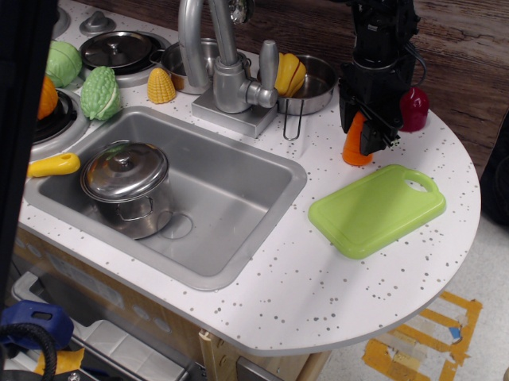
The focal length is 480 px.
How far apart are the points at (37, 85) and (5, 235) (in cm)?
5.6
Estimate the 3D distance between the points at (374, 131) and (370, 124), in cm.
0.8
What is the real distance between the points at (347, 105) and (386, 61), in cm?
8.2
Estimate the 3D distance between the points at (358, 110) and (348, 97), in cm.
2.6
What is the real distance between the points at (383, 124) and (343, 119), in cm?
6.6
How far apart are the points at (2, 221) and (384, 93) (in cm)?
36.3
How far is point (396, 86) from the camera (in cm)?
44.8
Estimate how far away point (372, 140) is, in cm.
46.5
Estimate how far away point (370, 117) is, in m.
0.47
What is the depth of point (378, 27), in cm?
39.4
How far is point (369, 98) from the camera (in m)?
0.45
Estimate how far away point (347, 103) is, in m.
0.49
